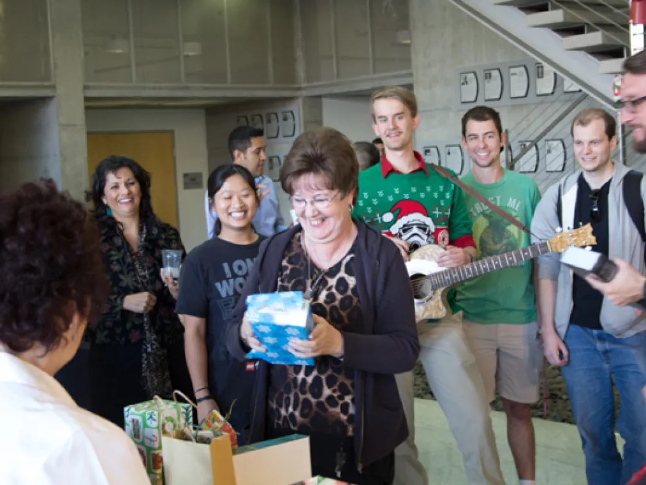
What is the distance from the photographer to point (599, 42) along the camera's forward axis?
7200mm

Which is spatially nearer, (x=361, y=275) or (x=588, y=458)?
(x=361, y=275)

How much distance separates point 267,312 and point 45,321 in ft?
2.72

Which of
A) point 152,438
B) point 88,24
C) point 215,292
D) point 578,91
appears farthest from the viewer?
point 88,24

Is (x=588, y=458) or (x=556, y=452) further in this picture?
(x=556, y=452)

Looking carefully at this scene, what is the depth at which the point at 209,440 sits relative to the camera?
193 cm

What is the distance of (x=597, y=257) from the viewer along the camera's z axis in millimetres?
2607

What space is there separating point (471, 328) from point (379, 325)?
1.73 metres

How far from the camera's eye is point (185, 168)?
14.6 meters

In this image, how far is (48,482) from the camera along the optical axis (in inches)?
49.0

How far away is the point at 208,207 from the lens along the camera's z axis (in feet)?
15.7

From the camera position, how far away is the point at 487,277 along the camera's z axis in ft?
13.2

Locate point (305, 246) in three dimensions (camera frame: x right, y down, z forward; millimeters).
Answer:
(-55, 13, 2565)

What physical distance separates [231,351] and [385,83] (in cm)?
1017

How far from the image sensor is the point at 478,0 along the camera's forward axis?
829cm

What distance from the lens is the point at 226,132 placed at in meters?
14.9

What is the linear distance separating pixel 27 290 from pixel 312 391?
1.23 meters

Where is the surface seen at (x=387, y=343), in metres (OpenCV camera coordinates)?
(0.19, 0.30, 2.36)

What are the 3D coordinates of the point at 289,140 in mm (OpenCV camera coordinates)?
(-570, -1758, 13723)

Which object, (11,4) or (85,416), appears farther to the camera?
(11,4)

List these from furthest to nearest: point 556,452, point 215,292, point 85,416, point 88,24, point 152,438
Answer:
point 88,24, point 556,452, point 215,292, point 152,438, point 85,416

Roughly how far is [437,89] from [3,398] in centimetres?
1068

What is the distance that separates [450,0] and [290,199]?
6396 millimetres
